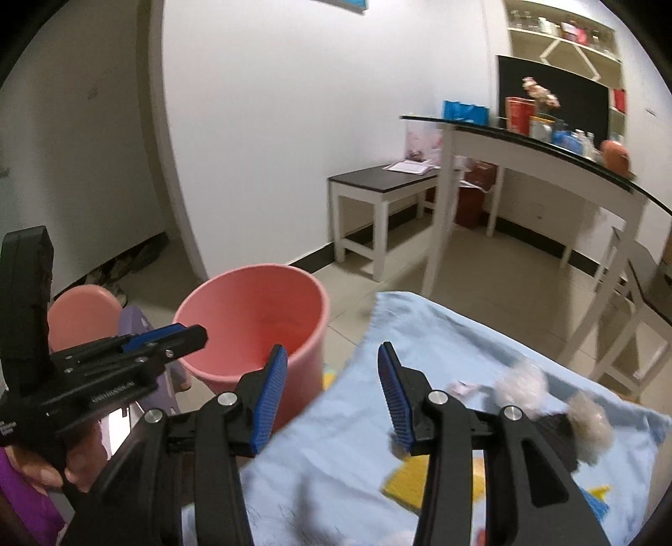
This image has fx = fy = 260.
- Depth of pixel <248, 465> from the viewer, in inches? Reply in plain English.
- The z-distance from the camera to pixel <248, 465> is 7.6 in.
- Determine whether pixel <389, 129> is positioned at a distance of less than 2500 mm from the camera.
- yes
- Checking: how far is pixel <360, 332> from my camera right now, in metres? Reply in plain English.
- In camera coordinates, pixel <360, 332> has a depth of 0.963 m.
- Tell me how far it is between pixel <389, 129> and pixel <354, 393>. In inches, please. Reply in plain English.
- The actual distance between pixel <389, 129> and pixel <354, 393> is close to 56.0 in.
